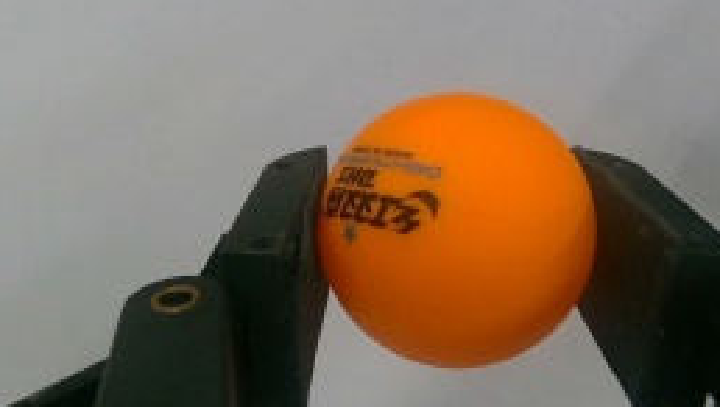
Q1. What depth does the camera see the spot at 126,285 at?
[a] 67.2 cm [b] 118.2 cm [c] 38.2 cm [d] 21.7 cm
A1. [d]

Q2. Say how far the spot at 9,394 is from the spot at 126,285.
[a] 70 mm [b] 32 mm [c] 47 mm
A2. [c]

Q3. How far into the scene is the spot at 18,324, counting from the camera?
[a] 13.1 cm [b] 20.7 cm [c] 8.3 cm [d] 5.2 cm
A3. [b]

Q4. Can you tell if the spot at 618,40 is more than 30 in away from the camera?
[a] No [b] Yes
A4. [a]

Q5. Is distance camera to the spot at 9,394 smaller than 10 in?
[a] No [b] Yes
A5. [b]

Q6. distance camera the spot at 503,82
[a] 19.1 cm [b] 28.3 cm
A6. [b]

